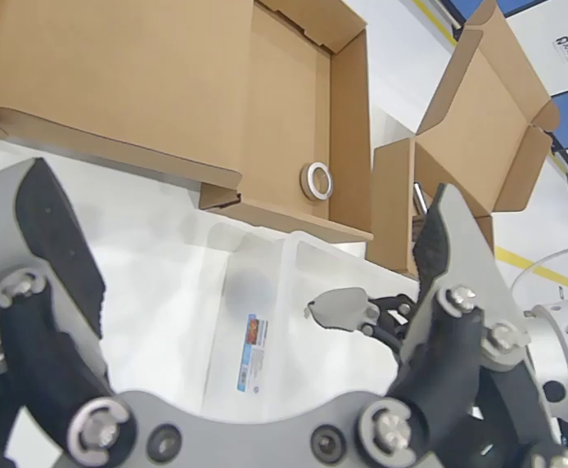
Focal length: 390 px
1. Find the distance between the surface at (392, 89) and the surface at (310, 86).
1734 mm
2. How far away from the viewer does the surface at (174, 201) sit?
370 mm
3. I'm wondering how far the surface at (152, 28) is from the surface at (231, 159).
135 mm
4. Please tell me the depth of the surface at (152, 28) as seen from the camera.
307 mm
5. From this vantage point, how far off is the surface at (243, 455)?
63 mm
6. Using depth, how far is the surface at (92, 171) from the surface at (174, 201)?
84 mm
